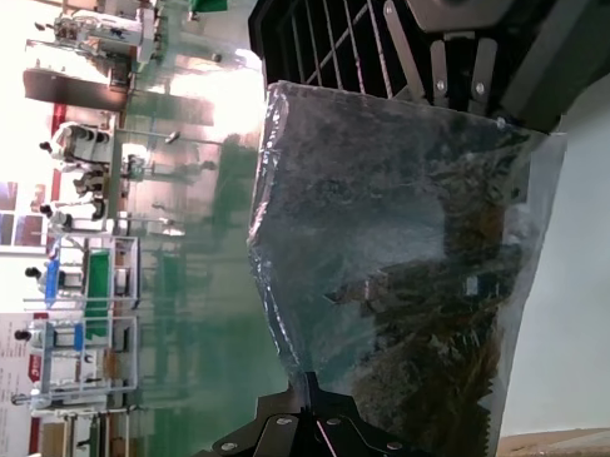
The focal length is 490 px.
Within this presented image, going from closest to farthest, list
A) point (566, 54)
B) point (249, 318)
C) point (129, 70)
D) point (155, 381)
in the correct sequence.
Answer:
point (566, 54)
point (249, 318)
point (155, 381)
point (129, 70)

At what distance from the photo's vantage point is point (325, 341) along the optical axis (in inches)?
7.15

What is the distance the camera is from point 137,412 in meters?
5.772

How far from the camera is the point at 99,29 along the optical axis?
6080 millimetres

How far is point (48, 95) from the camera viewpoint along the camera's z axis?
6962 mm

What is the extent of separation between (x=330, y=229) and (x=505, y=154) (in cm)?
7.4

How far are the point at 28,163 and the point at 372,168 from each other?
788.4cm

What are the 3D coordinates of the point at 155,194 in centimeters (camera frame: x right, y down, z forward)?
(-173.9, -39.5, 565.4)

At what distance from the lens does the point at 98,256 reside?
5.970 meters

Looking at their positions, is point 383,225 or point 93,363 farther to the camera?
point 93,363

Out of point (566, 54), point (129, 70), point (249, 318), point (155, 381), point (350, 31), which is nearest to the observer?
point (566, 54)

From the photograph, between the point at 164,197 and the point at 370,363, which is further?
the point at 164,197

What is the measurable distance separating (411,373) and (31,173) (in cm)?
784.5

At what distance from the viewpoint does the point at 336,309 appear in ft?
0.605

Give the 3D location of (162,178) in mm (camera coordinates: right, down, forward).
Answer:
(-1606, -563, 5446)

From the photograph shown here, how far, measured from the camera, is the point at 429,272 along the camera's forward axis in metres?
0.190

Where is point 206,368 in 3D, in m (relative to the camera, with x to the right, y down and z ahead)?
(-0.761, 1.073, 3.778)

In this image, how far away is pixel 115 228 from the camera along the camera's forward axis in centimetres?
646.4

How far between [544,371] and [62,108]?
26.686 ft

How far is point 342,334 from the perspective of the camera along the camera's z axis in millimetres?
183

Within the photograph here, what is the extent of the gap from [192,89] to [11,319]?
4.080 m

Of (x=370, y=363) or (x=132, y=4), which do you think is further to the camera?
(x=132, y=4)

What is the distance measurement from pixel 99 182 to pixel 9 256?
5.164 feet
